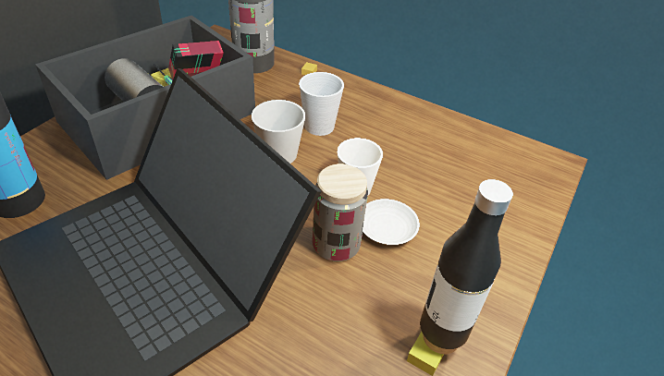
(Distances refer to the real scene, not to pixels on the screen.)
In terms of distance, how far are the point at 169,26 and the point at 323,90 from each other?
12.58 inches

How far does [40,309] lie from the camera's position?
0.66 meters

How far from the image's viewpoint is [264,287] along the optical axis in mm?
651

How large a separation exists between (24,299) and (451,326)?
1.748 feet

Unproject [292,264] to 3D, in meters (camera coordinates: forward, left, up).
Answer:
(0.750, 0.056, -0.109)

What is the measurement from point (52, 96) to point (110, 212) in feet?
0.85

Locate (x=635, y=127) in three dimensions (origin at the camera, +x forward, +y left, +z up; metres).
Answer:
(2.309, -1.320, 0.266)

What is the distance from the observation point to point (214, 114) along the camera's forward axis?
71.5cm

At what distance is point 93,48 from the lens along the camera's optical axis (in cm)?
91.4

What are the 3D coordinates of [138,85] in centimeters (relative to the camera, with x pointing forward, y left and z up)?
(86.5, 32.1, 17.0)

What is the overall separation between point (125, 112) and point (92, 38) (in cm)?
50.8

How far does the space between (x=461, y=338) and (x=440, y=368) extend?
0.07m

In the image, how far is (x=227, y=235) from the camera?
0.69 m

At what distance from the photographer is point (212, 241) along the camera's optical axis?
0.71 m

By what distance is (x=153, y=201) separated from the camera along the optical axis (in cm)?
80.2

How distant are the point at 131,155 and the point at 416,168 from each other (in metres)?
0.48

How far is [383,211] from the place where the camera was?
0.83m

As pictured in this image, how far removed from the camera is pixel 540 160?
95.0 centimetres
